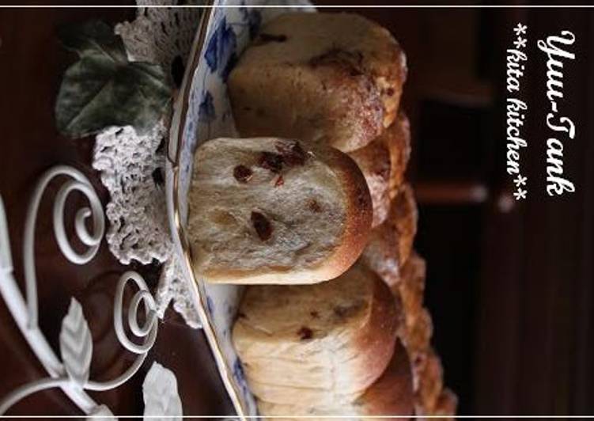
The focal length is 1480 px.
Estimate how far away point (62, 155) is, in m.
0.655
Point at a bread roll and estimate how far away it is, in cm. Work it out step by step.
Location: (276, 212)
Edges: (189, 207), (371, 215)
Apparent span = sqrt((371 - 189)^2 + (215 - 207)^2) = 182 px
Real span ≈ 8.9 cm
Depth = focal length * real span / apparent span = 1480 * 8.9 / 182 = 72.4 cm
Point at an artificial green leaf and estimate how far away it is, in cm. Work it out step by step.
Location: (107, 86)
Edges: (61, 36), (159, 118)
Apparent span = sqrt((159 - 61)^2 + (118 - 36)^2) = 128 px
Real span ≈ 5.8 cm
Depth = focal length * real span / apparent span = 1480 * 5.8 / 128 = 67.1 cm
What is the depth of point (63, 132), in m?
0.652
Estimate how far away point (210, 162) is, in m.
0.728
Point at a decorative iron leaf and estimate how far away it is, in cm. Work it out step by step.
Location: (76, 344)
Edges: (73, 298), (81, 386)
Apparent span = sqrt((81 - 73)^2 + (386 - 298)^2) = 88 px
Real span ≈ 3.8 cm
Depth = focal length * real span / apparent span = 1480 * 3.8 / 88 = 63.9 cm
